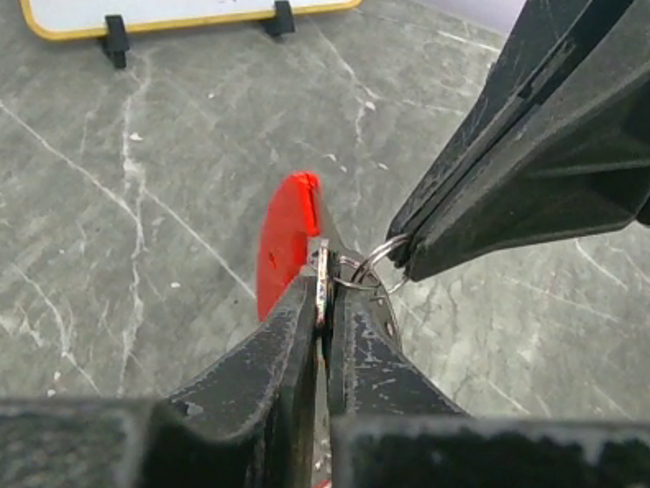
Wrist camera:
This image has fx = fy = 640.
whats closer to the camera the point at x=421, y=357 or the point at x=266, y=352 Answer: the point at x=266, y=352
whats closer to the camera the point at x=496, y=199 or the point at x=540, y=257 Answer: the point at x=496, y=199
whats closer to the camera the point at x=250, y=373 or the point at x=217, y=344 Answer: the point at x=250, y=373
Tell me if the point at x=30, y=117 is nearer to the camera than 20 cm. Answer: no
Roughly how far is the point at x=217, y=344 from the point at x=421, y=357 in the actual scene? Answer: roughly 12.3 cm
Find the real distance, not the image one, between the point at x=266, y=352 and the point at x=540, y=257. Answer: roughly 39.7 cm
